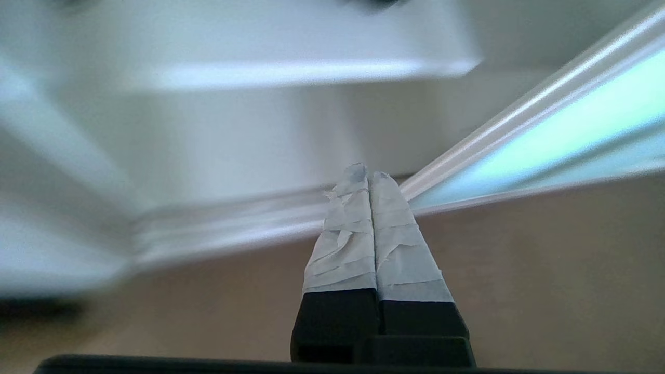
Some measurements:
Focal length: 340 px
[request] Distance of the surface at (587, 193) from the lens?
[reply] 115.5cm.
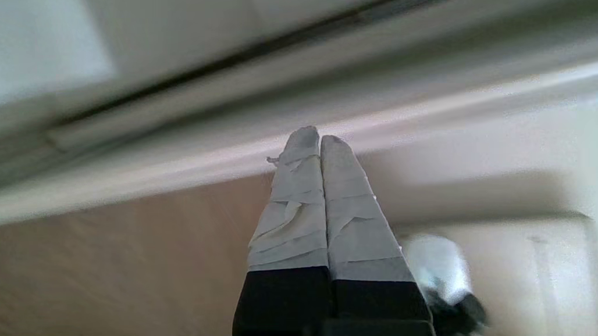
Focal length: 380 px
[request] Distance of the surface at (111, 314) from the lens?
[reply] 80.1cm.
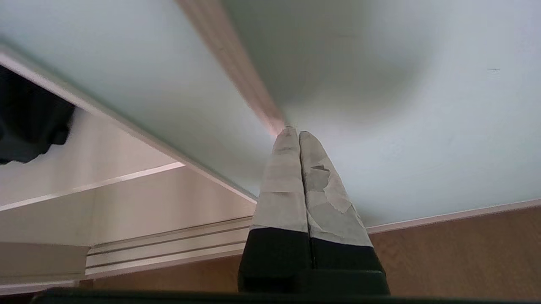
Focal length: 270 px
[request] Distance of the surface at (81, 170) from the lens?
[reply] 47.4cm.
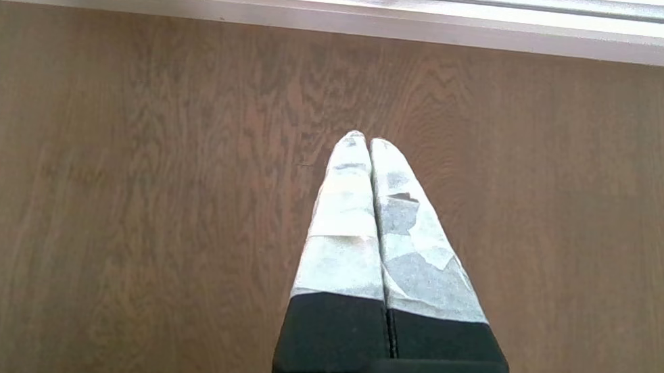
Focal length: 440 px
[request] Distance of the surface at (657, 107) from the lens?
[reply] 67.8cm.
